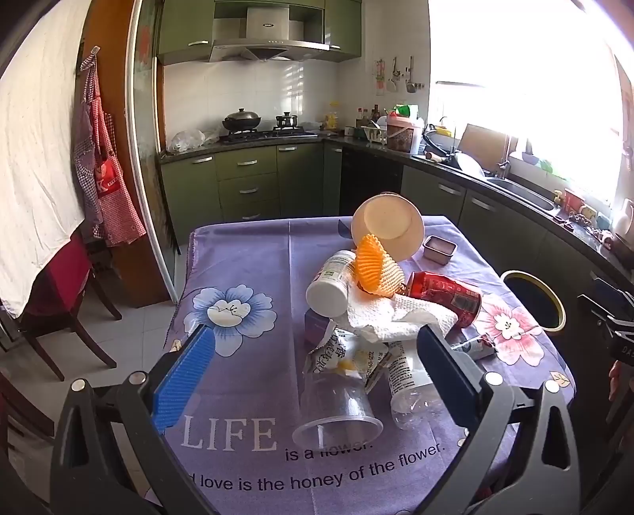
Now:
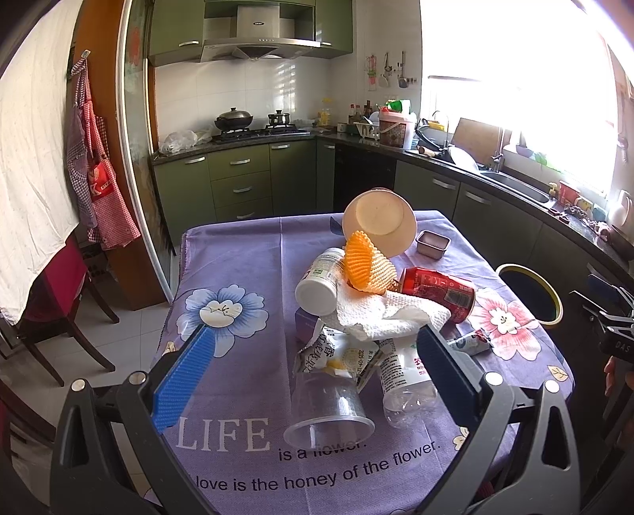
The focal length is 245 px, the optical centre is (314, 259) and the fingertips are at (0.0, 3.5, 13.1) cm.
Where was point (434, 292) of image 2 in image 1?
[441, 297]
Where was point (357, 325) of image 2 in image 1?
[368, 327]
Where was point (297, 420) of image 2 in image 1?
[306, 421]
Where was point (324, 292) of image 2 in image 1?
[335, 293]
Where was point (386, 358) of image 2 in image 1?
[395, 360]
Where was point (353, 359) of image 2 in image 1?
[363, 360]
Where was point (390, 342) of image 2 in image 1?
[398, 345]
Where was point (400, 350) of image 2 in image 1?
[408, 353]
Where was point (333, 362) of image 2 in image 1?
[344, 362]
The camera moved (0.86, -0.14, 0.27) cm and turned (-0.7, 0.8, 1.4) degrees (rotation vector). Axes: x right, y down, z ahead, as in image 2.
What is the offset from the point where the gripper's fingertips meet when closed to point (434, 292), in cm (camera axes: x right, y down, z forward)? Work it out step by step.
Match in image 1: (441, 297)
Lens distortion: too large to triangulate
Estimated depth: about 29.1 cm
Right of the camera: about 15.6 cm
Down from the camera: about 4.3 cm
From the fingertips = (right, down, depth) - fingertips = (15.6, 4.3, 29.1) - (0.0, 3.5, 13.1) = (15.6, 0.8, 16.0) cm
Between the fingers? no
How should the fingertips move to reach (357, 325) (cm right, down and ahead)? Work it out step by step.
Match in image 1: (368, 327)
Lens distortion: small
Without the rotation = (368, 327) rotated by (0.7, -0.8, -1.4) degrees = (366, 322)
Shift in x = 366 - 357 = 9 px, too small to triangulate
Estimated depth: about 21.1 cm
Right of the camera: about 3.8 cm
Down from the camera: about 5.9 cm
From the fingertips = (right, down, depth) - fingertips = (3.8, 5.9, 21.1) - (0.0, 3.5, 13.1) = (3.8, 2.4, 8.0) cm
Between the fingers? no
